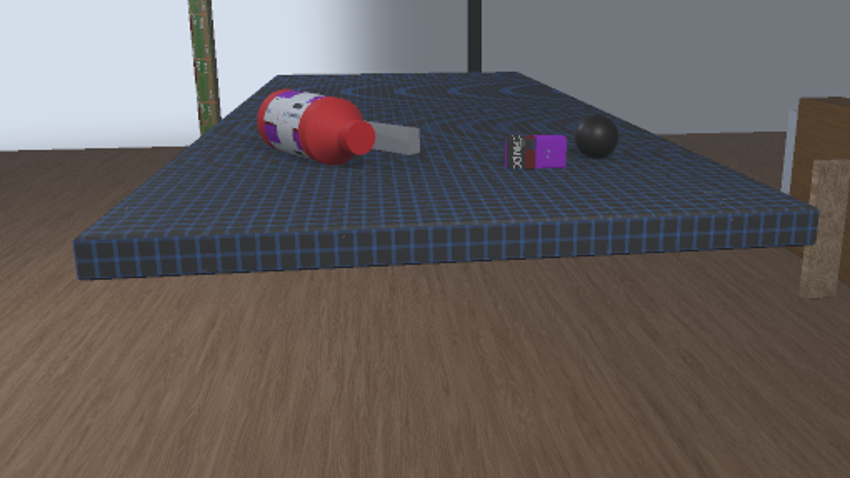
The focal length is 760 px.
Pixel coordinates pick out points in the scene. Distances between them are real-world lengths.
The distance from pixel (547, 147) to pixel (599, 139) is 5.6cm.
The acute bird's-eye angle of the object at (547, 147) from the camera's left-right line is 2 deg.
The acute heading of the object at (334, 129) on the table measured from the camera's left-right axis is 53 deg.
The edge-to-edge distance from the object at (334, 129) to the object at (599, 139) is 19.2cm.
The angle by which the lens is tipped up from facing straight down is 73 deg.
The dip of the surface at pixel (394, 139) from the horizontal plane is 90 deg.
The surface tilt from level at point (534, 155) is 90 deg.
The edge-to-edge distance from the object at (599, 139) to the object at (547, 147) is 2.4cm.
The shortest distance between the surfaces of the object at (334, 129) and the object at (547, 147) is 11.7cm.
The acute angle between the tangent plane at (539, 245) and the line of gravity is 0 deg.
